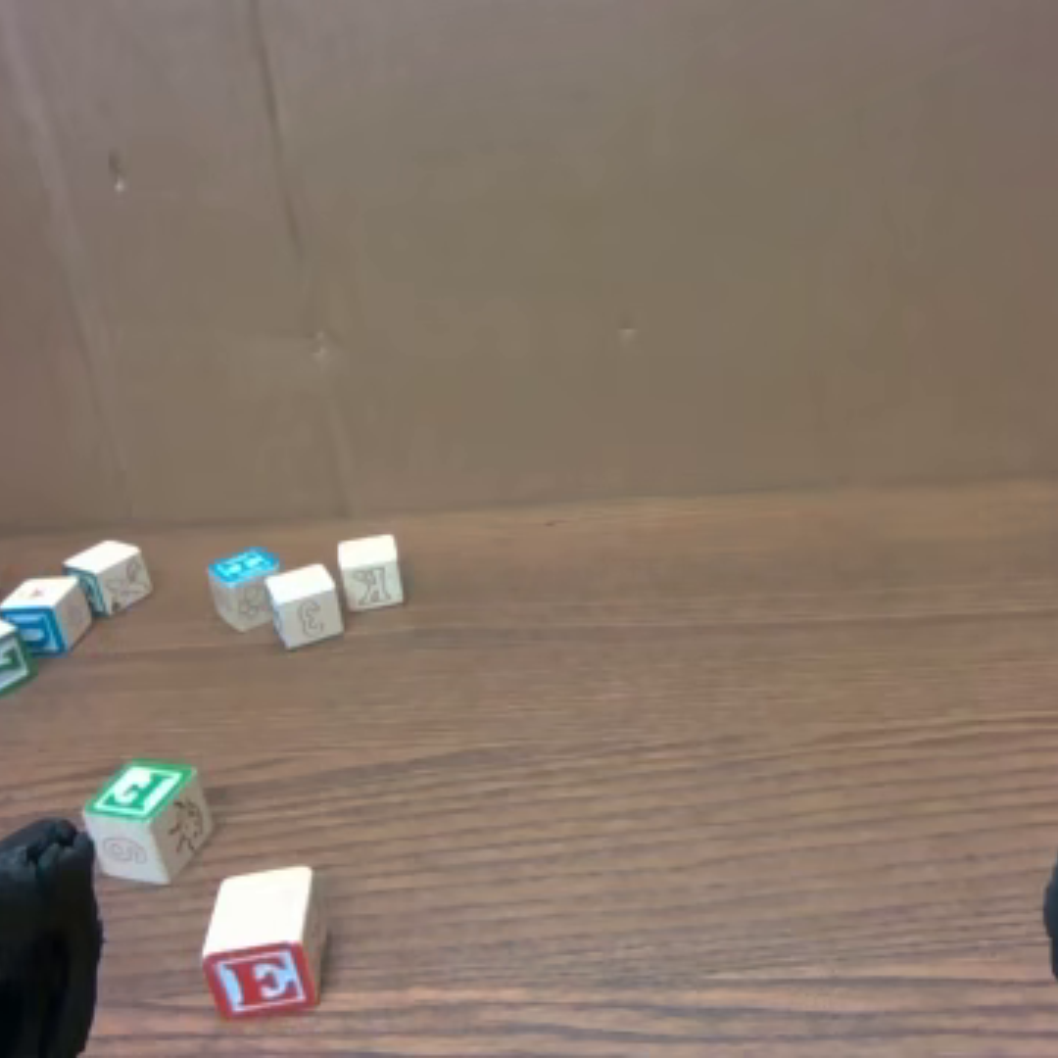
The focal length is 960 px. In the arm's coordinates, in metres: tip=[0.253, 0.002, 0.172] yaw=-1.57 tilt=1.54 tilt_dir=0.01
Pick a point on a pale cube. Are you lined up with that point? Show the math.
Pale cube: pixel (304, 606)
Where the gripper would land, going straight down: below the image
Gap right in the image ≈ -0.162 m
Gap up in the image ≈ 0.343 m
Image right, in the arm's axes = (cos(yaw), sin(yaw)) = (cos(-1.57), sin(-1.57)) = (0.001, -1.000)
Image up, in the arm's axes = (-sin(yaw), cos(yaw)) = (1.000, 0.001)
Move = gap right * image right + gap up * image up = -0.162 * (0.001, -1.000) + 0.343 * (1.000, 0.001) = (0.343, 0.162) m
Target = tip + move = (0.253, 0.002) + (0.343, 0.162) = (0.596, 0.164) m
Length of the move = sqrt(0.343^2 + 0.162^2) = 0.379 m
Lined up (within 0.02 m)? 0.379 >= 0.02, so no
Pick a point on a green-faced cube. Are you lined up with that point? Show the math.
Green-faced cube: pixel (148, 812)
Where the gripper would land, going straight down: below the image
Gap right in the image ≈ -0.172 m
Gap up in the image ≈ 0.187 m
Image right, in the arm's axes = (cos(yaw), sin(yaw)) = (cos(-1.57), sin(-1.57)) = (0.001, -1.000)
Image up, in the arm's axes = (-sin(yaw), cos(yaw)) = (1.000, 0.001)
Move = gap right * image right + gap up * image up = -0.172 * (0.001, -1.000) + 0.187 * (1.000, 0.001) = (0.187, 0.172) m
Target = tip + move = (0.253, 0.002) + (0.187, 0.172) = (0.440, 0.174) m
Length of the move = sqrt(0.187^2 + 0.172^2) = 0.254 m
Lined up (within 0.02 m)? 0.254 >= 0.02, so no
